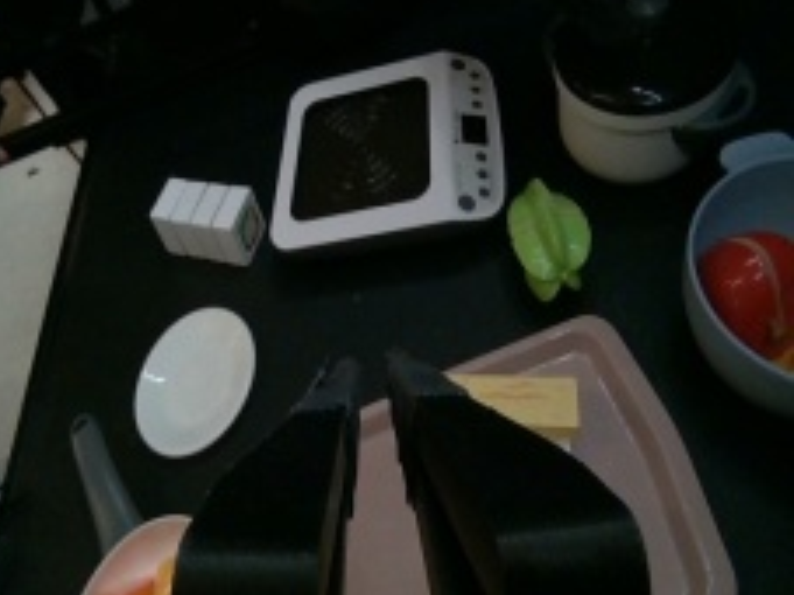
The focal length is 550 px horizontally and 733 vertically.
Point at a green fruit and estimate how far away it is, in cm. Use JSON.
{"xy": [550, 236], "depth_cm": 36.0}
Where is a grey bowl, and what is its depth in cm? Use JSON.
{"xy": [757, 187], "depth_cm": 32.8}
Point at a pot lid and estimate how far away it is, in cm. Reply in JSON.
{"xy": [669, 54], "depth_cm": 35.7}
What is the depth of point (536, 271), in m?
0.36
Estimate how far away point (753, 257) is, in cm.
29.9
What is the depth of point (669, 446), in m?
0.30
